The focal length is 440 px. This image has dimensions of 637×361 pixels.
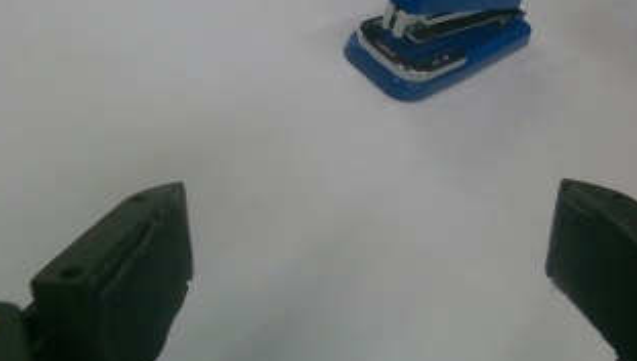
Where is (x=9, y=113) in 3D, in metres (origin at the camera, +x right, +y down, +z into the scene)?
(-0.132, -0.029, 0.190)

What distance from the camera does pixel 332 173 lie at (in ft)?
0.651

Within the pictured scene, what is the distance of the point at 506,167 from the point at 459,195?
37 mm

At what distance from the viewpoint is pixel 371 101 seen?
0.234 meters

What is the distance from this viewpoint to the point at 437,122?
0.766 ft

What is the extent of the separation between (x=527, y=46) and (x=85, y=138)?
27.8cm

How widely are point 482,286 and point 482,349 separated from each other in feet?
0.085

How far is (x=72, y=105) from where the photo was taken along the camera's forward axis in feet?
0.649

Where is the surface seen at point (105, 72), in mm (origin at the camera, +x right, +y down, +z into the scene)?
(-103, -52, 214)

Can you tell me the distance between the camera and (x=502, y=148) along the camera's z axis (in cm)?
22.9

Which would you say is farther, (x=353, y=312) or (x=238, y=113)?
(x=238, y=113)

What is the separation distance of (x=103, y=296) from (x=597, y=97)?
30.5cm

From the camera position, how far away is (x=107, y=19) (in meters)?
0.240

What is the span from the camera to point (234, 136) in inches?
7.95

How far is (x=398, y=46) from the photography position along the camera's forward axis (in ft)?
0.793

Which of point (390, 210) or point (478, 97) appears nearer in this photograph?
point (390, 210)

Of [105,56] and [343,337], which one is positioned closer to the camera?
[343,337]

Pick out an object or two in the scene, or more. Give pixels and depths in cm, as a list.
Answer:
- stapler (441,25): 24.5 cm
